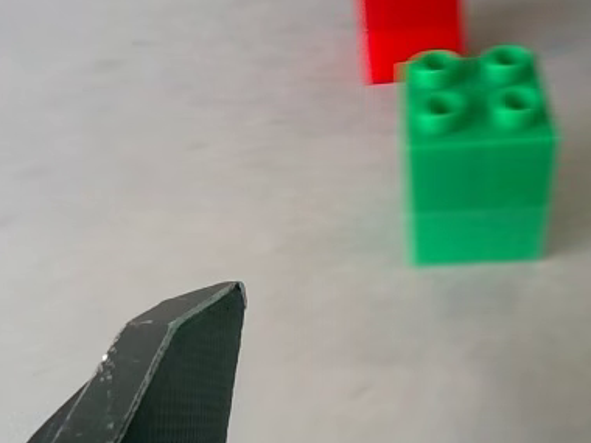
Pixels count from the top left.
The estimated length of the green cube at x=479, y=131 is 4.7 cm.
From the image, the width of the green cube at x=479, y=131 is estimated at 3.0 cm.
